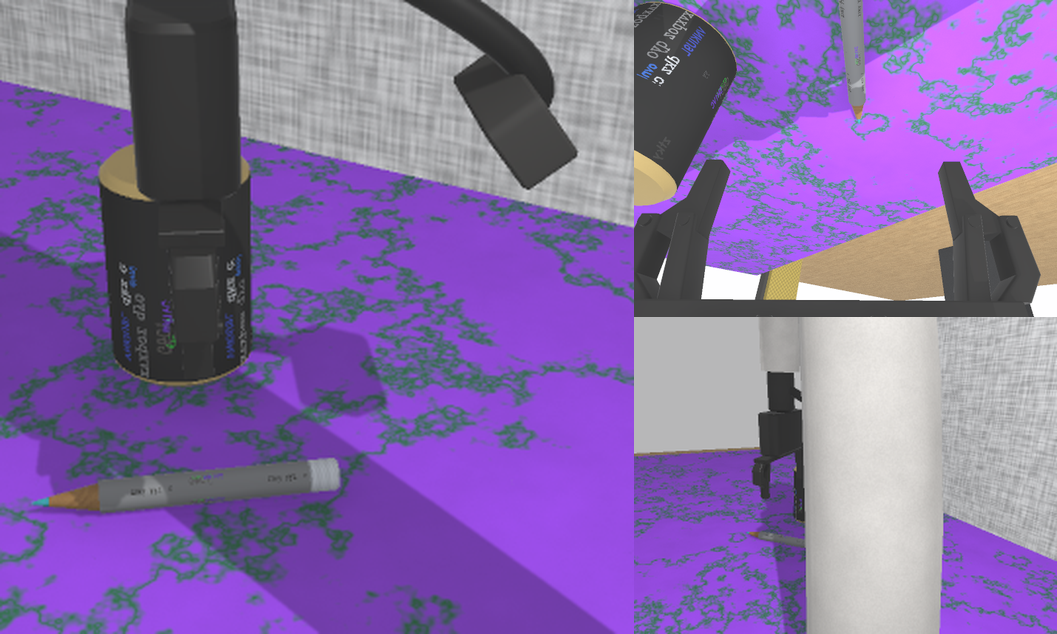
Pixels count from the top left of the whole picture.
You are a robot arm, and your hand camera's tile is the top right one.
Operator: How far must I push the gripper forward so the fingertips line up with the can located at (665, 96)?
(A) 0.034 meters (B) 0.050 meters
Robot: A
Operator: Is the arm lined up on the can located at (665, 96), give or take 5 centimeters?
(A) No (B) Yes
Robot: A
